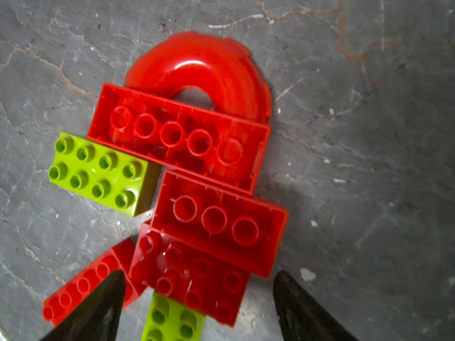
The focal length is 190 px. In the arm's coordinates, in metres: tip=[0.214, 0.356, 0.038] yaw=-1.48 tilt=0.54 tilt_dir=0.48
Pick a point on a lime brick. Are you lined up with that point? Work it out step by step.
Lime brick: at (172, 321)
Spot straight below the gripper: (199, 276)
Offset right in the picture ≈ -0.015 m
Offset up in the picture ≈ -0.027 m
Picture right, in the arm's axes = (cos(yaw), sin(yaw)) = (cos(-1.48), sin(-1.48)) = (0.091, -0.996)
Picture up, in the arm's axes = (-sin(yaw), cos(yaw)) = (0.996, 0.091)
Move = offset right · picture right + offset up · picture up = -0.015 · (0.091, -0.996) + (-0.027) · (0.996, 0.091) = (-0.028, 0.012) m
New position = tip + move = (0.214, 0.356) + (-0.028, 0.012) = (0.186, 0.368) m
Length of the move = √((-0.028)² + 0.012²) = 0.030 m
Lined up (within 0.02 m)? 0.030 ≥ 0.02, so no
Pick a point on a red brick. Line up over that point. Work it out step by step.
Red brick: at (189, 274)
Spot straight below the gripper: (199, 276)
Offset right in the picture ≈ -0.005 m
Offset up in the picture ≈ -0.001 m
Picture right, in the arm's axes = (cos(yaw), sin(yaw)) = (cos(-1.48), sin(-1.48)) = (0.091, -0.996)
Picture up, in the arm's axes = (-sin(yaw), cos(yaw)) = (0.996, 0.091)
Move = offset right · picture right + offset up · picture up = -0.005 · (0.091, -0.996) + (-0.001) · (0.996, 0.091) = (-0.001, 0.005) m
New position = tip + move = (0.214, 0.356) + (-0.001, 0.005) = (0.213, 0.361) m
Length of the move = √((-0.001)² + 0.005²) = 0.005 m
Already lined up (within 0.02 m)? 0.005 < 0.02, so yes
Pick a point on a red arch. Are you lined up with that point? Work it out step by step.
Red arch: at (198, 67)
Spot straight below the gripper: (199, 276)
Offset right in the picture ≈ -0.002 m
Offset up in the picture ≈ 0.106 m
Picture right, in the arm's axes = (cos(yaw), sin(yaw)) = (cos(-1.48), sin(-1.48)) = (0.091, -0.996)
Picture up, in the arm's axes = (-sin(yaw), cos(yaw)) = (0.996, 0.091)
Move = offset right · picture right + offset up · picture up = -0.002 · (0.091, -0.996) + 0.106 · (0.996, 0.091) = (0.105, 0.012) m
New position = tip + move = (0.214, 0.356) + (0.105, 0.012) = (0.319, 0.368) m
Length of the move = √(0.105² + 0.012²) = 0.106 m
Lined up (within 0.02 m)? 0.106 ≥ 0.02, so no
